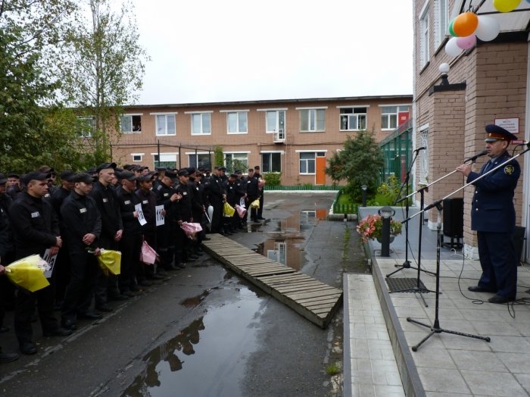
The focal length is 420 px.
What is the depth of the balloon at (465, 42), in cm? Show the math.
Edges: (456, 42), (476, 42)
Physical span: about 31.4 cm
Span in the image = 476 - 456 = 20 px
Depth = focal length * physical span / span in the image = 420 * 31.4 / 20 = 659.4 cm
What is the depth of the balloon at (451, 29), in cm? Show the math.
Edges: (452, 19), (454, 36)
Physical span: about 24.1 cm
Span in the image = sqrt((454 - 452)^2 + (36 - 19)^2) = 17 px
Depth = focal length * physical span / span in the image = 420 * 24.1 / 17 = 595.4 cm
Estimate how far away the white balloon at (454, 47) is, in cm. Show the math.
Edges: (453, 36), (453, 57)
Physical span: about 33.2 cm
Span in the image = 57 - 36 = 21 px
Depth = focal length * physical span / span in the image = 420 * 33.2 / 21 = 664.0 cm
